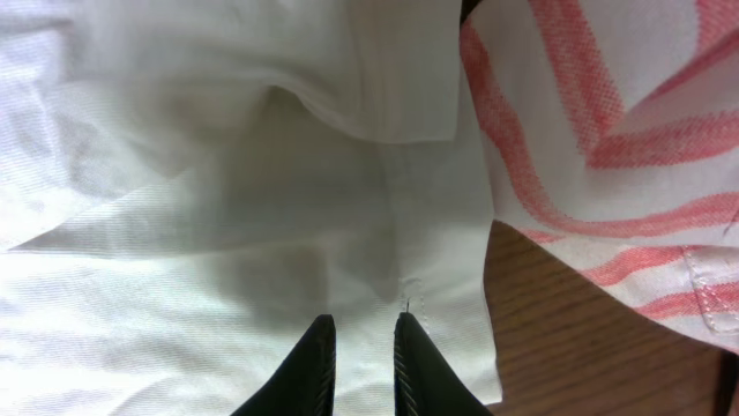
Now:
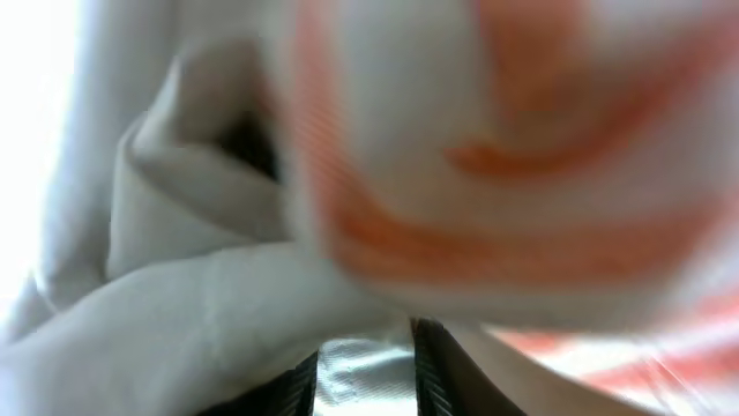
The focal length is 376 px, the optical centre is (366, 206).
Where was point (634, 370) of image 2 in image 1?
[683, 295]
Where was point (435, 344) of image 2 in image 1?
on the gripper
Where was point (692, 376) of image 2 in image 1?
[732, 298]
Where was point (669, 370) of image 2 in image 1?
[713, 294]
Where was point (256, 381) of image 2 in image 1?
on the gripper
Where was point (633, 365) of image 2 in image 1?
[683, 290]
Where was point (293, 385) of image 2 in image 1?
on the gripper
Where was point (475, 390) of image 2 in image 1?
on the gripper
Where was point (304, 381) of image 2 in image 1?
on the gripper
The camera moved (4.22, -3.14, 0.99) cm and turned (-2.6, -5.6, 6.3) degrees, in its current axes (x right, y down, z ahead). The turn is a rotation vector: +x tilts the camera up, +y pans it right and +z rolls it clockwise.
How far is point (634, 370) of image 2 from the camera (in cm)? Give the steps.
Match in image 1: (683, 295)
Lens distortion: small
Corrected for the turn = (683, 295) rotated by (2.6, 5.6, -6.3) degrees = (757, 244)
Parallax in y = 244 − 370 = -126 px
Pixels from centre = 244 − 206 = 38 px
Depth = (focal length × move down − pixels from centre × move ahead) / parallax = (376 × (-3.14) − 38 × 0.99) / (-126) = (-1180.64 − 37.62) / (-126) = -1218.26 / (-126) = 9.7 cm
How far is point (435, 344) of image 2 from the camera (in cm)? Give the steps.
Match in image 1: it moves with the camera, so can't triangulate
Depth ≈ 7.6 cm
